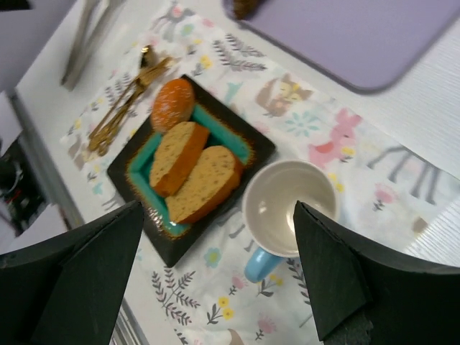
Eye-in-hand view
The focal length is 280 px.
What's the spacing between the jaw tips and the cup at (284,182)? Close to 0.125m.
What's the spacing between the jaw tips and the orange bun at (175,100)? Close to 0.281m.
